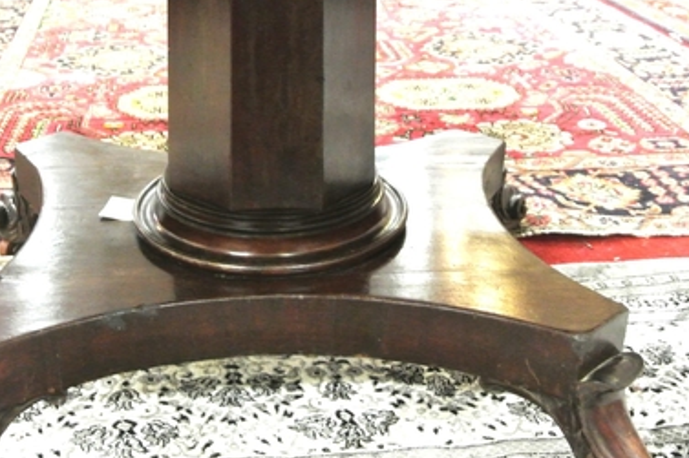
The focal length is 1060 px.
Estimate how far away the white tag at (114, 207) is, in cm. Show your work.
Endpoints: (99, 212), (134, 212)
Real size: about 3.8 cm
Apparent size = 134 - 99 = 35 px
Depth = focal length * real size / apparent size = 1060 * 3.8 / 35 = 115.1 cm
